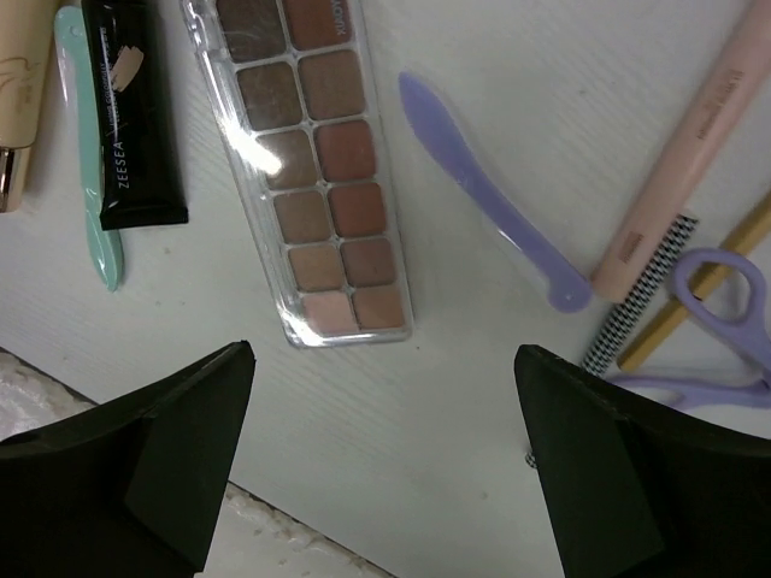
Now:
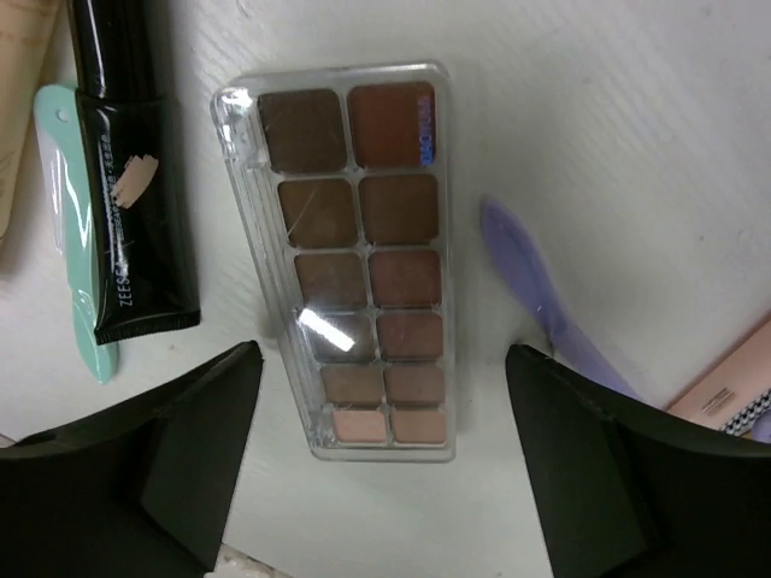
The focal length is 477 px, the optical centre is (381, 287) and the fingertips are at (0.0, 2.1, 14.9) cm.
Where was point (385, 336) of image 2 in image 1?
[337, 212]
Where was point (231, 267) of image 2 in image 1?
[209, 163]
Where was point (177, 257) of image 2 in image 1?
[165, 146]
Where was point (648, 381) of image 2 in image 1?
[574, 245]
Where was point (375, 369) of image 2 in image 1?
[333, 247]
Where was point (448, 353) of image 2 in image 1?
[392, 225]
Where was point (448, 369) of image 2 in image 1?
[395, 241]
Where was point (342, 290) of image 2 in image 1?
[296, 166]
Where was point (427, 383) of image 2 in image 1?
[379, 259]
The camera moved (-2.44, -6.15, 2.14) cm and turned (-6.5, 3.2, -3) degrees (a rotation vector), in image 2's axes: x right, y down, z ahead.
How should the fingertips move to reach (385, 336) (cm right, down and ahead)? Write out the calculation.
Same point in image 1: (337, 212)
Lens distortion: small
Without the rotation = (337, 212) rotated by (6.5, -3.2, 3) degrees = (314, 152)
Parallax in y = 152 − 336 = -184 px
Pixels from centre = 152 − 287 = -135 px
Depth = (focal length × move down − pixels from centre × move ahead) ÷ parallax = (477 × (-6.15) − (-135) × 2.14) ÷ (-184) = (-2933.55 − (-288.9)) ÷ (-184) = -2644.65 ÷ (-184) = 14.4 cm
Right of the camera = (x − centre x) × depth ÷ focal length = (385 − 381) × 14.4 ÷ 477 = 0.1 cm
Down from the camera = (y − centre y) × depth ÷ focal length = (336 − 287) × 14.4 ÷ 477 = 1.5 cm
From the fingertips = (right, down, depth) − fingertips = (0.1, 1.5, 14.4) − (0.0, 2.1, 14.9) = (0.1, -0.6, -0.5) cm
Between the fingers? yes
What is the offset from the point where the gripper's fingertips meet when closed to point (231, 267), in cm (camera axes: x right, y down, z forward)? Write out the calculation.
Same point in image 1: (209, 163)
Lens distortion: small
Without the rotation = (209, 163) rotated by (6.5, -3.2, 3) degrees = (180, 89)
Parallax in y = 89 − 267 = -178 px
Pixels from centre = 89 − 287 = -198 px
Depth = (focal length × move down − pixels from centre × move ahead) ÷ parallax = (477 × (-6.15) − (-198) × 2.14) ÷ (-178) = (-2933.55 − (-423.72)) ÷ (-178) = -2509.83 ÷ (-178) = 14.1 cm
Right of the camera = (x − centre x) × depth ÷ focal length = (231 − 381) × 14.1 ÷ 477 = -4.4 cm
Down from the camera = (y − centre y) × depth ÷ focal length = (267 − 287) × 14.1 ÷ 477 = -0.6 cm
From the fingertips = (right, down, depth) − fingertips = (-4.4, -0.6, 14.1) − (0.0, 2.1, 14.9) = (-4.4, -2.7, -0.8) cm
Between the fingers? no
